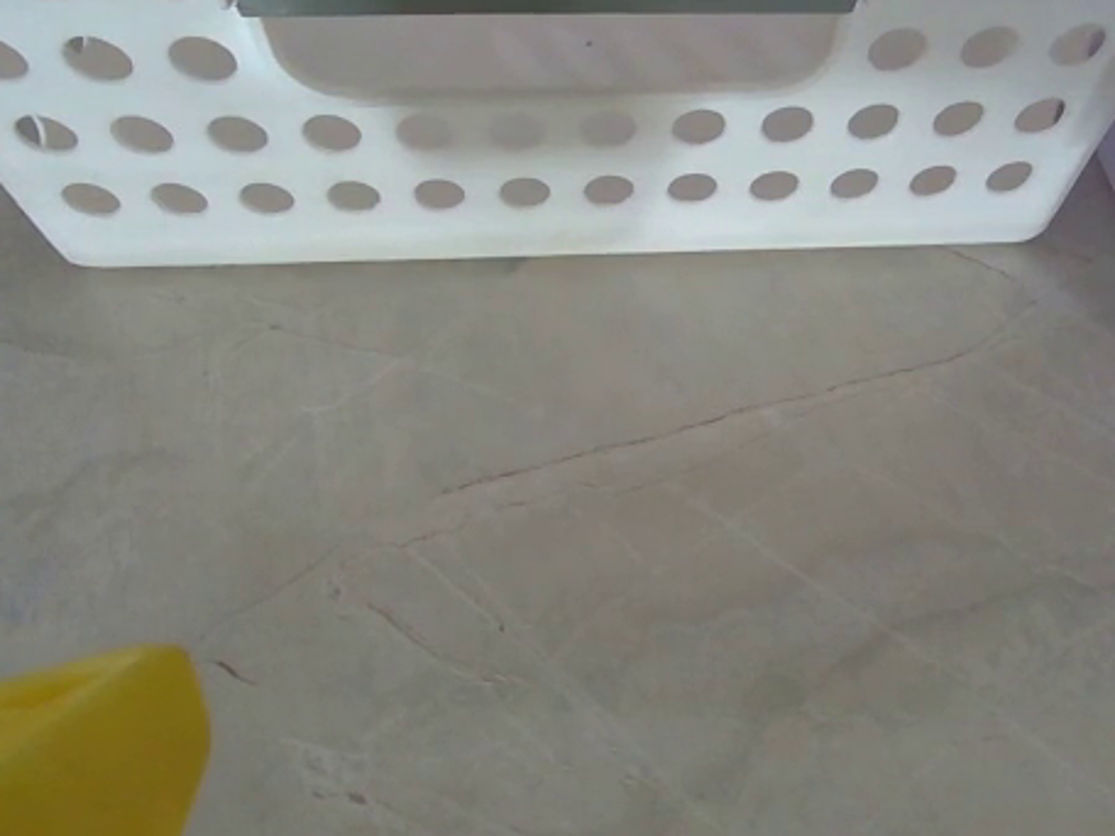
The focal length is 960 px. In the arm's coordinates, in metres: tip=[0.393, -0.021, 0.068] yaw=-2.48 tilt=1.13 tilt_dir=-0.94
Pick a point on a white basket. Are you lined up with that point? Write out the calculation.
White basket: at (641, 108)
Going straight down, the gripper lands at: (657, 813)
Gap right in the picture ≈ -0.006 m
Gap up in the picture ≈ 0.091 m
Picture right, in the arm's axes = (cos(yaw), sin(yaw)) = (cos(-2.48), sin(-2.48)) = (-0.789, -0.614)
Picture up, in the arm's axes = (-sin(yaw), cos(yaw)) = (0.614, -0.789)
Move = gap right · picture right + gap up · picture up = -0.006 · (-0.789, -0.614) + 0.091 · (0.614, -0.789) = (0.061, -0.068) m
Goal = tip + move = (0.393, -0.021) + (0.061, -0.068) = (0.454, -0.089) m
Length of the move = √(0.061² + (-0.068)²) = 0.091 m
Lined up (within 0.02 m)? 0.091 ≥ 0.02, so no
